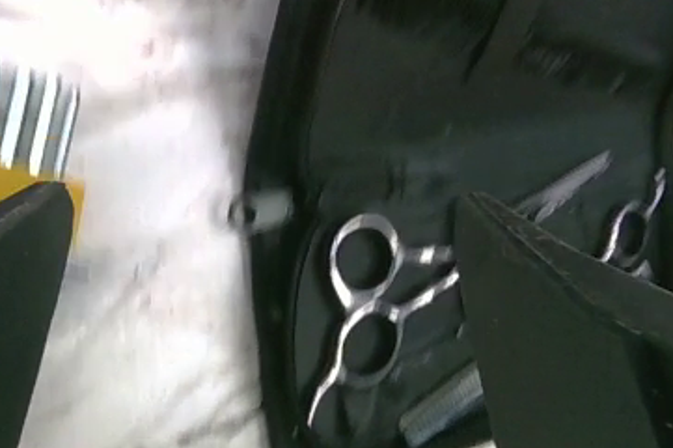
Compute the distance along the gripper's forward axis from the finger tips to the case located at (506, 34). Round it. 10 centimeters.
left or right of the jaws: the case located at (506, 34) Right.
